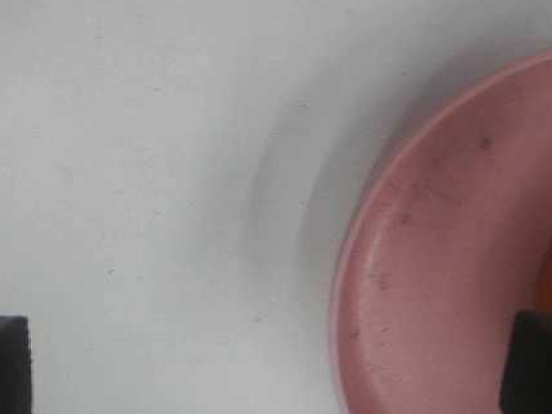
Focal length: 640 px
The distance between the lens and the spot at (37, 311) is 24.3 cm.
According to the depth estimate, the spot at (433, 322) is 26.0 cm from the camera.
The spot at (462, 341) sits 26.3 cm from the camera.
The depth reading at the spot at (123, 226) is 24.0 cm.
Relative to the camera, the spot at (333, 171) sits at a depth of 24.5 cm.
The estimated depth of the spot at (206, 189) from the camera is 24.1 cm.
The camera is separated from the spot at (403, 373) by 26.2 cm.
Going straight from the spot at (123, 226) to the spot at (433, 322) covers 12.8 cm.
